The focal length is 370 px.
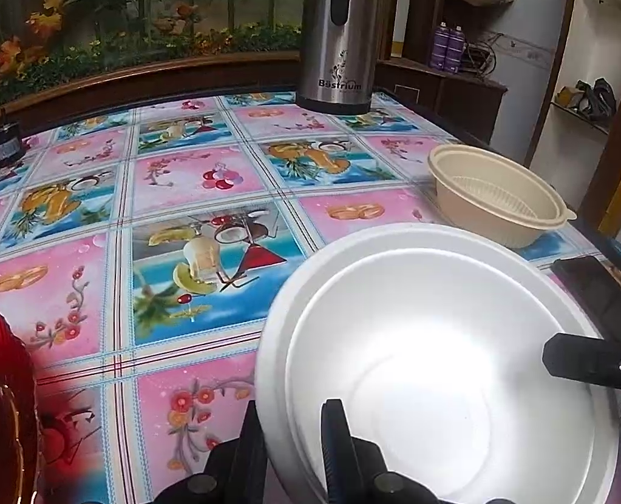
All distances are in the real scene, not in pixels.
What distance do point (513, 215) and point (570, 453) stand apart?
0.645ft

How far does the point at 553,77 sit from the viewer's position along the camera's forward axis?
1011 millimetres

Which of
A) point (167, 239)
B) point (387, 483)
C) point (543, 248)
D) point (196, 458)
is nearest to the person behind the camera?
point (387, 483)

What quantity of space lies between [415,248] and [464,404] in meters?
0.076

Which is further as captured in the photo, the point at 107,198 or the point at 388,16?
the point at 388,16

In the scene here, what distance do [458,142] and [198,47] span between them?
1.034 metres

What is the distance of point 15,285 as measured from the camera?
22.6 cm

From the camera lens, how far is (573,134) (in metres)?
1.105

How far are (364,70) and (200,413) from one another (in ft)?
1.798

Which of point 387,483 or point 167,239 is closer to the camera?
point 387,483

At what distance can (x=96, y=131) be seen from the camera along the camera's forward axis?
19.57 inches

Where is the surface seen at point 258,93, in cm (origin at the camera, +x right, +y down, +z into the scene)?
(-9.2, -29.8, 64.5)

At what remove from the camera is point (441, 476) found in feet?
0.420

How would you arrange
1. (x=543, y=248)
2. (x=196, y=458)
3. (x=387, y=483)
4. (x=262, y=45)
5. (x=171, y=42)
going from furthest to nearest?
(x=262, y=45)
(x=171, y=42)
(x=543, y=248)
(x=196, y=458)
(x=387, y=483)

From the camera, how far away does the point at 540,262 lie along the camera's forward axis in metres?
0.300

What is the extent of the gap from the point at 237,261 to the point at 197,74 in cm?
113.2

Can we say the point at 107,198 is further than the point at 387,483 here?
Yes

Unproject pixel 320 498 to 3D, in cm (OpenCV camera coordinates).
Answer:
(0.3, 6.5, 8.3)

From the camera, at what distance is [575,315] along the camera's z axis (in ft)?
0.462

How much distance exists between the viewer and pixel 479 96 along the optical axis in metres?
1.444

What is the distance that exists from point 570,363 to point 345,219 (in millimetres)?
220

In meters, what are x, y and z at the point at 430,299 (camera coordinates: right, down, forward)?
(0.057, 0.021, 0.170)

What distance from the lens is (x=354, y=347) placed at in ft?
0.518
